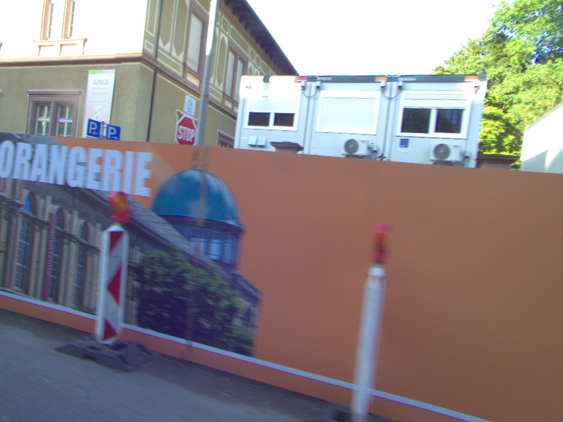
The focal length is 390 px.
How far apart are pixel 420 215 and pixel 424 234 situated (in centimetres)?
14

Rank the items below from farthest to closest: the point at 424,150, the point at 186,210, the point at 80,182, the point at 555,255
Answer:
the point at 424,150 → the point at 80,182 → the point at 186,210 → the point at 555,255

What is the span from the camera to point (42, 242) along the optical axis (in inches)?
160

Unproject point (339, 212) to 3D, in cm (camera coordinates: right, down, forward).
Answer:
(47, 1, 329)

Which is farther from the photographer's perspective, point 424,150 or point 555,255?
point 424,150

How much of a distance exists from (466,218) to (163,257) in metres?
2.60

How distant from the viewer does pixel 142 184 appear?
3.71 meters

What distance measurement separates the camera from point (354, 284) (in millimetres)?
3270

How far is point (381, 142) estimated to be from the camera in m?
12.1

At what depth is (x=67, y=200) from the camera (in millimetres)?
3996

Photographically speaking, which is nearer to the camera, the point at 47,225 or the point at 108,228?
the point at 108,228

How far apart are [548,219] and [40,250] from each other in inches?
184

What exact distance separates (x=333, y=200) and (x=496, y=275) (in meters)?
1.29

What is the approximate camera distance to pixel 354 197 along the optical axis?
326cm

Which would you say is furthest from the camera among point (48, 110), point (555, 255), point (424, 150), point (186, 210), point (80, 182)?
point (48, 110)

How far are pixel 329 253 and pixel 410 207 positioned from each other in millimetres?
727

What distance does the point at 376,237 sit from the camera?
116 inches

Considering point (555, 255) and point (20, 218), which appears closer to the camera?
point (555, 255)

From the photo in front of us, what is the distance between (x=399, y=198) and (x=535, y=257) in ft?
3.26

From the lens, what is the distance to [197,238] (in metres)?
3.56

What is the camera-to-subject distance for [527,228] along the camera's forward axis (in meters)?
3.00

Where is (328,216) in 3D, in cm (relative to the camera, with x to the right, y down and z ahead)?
(39, 4, 329)

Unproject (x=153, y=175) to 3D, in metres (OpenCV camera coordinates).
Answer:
(-1.23, -0.33, 3.66)
